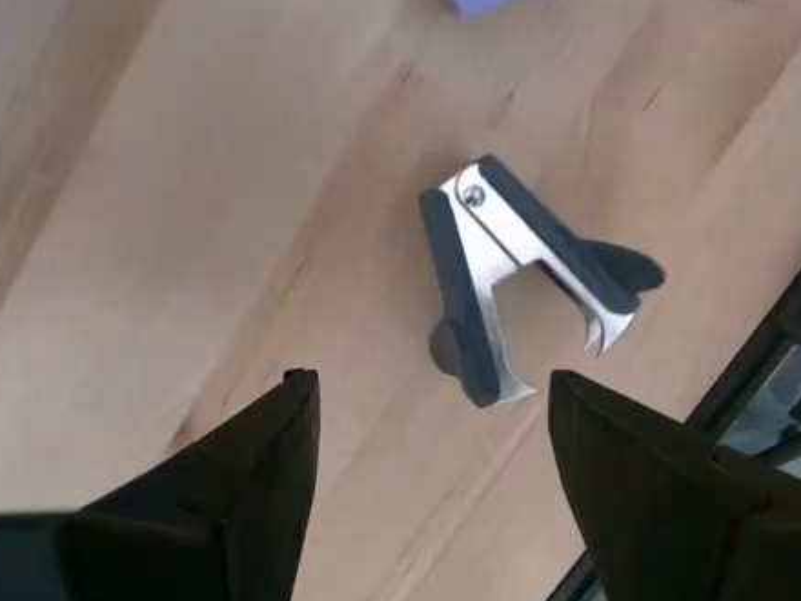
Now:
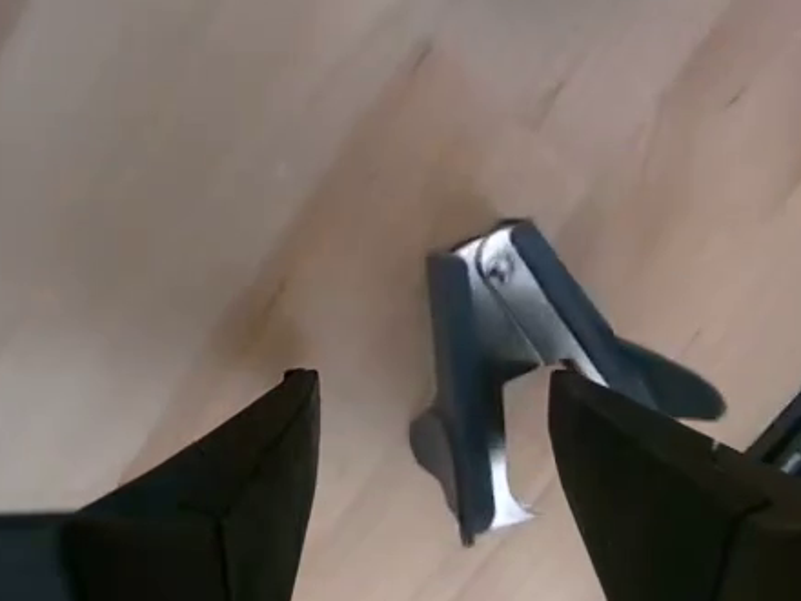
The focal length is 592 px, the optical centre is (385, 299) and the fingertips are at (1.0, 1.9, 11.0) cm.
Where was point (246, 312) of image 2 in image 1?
[285, 270]
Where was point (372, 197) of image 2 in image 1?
[374, 177]
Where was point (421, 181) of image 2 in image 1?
[408, 167]
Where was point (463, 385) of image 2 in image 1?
[461, 292]
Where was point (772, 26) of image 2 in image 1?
[674, 45]
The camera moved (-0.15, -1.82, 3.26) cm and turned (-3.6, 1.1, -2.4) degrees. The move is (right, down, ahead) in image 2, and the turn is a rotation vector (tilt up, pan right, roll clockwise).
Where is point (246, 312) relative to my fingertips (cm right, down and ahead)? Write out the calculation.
Match in image 1: (285, 270)
Lens distortion: small
With the camera's turn undone = (285, 270) rotated by (3.6, -1.1, 2.4) degrees = (275, 228)
Disparity in y = 228 - 312 = -84 px
Pixels from centre = 228 - 299 = -71 px
Depth = (focal length × move down - pixels from centre × move ahead) / disparity = (592 × (-1.82) - (-71) × 3.26) / (-84) = (-1077.44 - (-231.46)) / (-84) = -845.98 / (-84) = 10.1 cm
Right of the camera = (x - centre x) × depth / focal length = (246 - 385) × 10.1 / 592 = -2.4 cm
Down from the camera = (y - centre y) × depth / focal length = (312 - 299) × 10.1 / 592 = 0.2 cm
Offset = (right, down, depth) - fingertips = (-2.4, 0.2, 10.1) - (1.0, 1.9, 11.0) = (-3.4, -1.7, -0.9) cm
Would the fingertips close on that exact spot? no
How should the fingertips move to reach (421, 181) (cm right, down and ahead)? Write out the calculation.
Match in image 1: (408, 167)
Lens distortion: small
With the camera's turn undone = (408, 167) rotated by (3.6, -1.1, 2.4) degrees = (403, 128)
Disparity in y = 128 - 181 = -53 px
Pixels from centre = 128 - 299 = -171 px
Depth = (focal length × move down - pixels from centre × move ahead) / disparity = (592 × (-1.82) - (-171) × 3.26) / (-53) = (-1077.44 - (-557.46)) / (-53) = -519.98 / (-53) = 9.8 cm
Right of the camera = (x - centre x) × depth / focal length = (421 - 385) × 9.8 / 592 = 0.6 cm
Down from the camera = (y - centre y) × depth / focal length = (181 - 299) × 9.8 / 592 = -2.0 cm
Offset = (right, down, depth) - fingertips = (0.6, -2.0, 9.8) - (1.0, 1.9, 11.0) = (-0.4, -3.9, -1.2) cm
Would the fingertips close on that exact spot? no
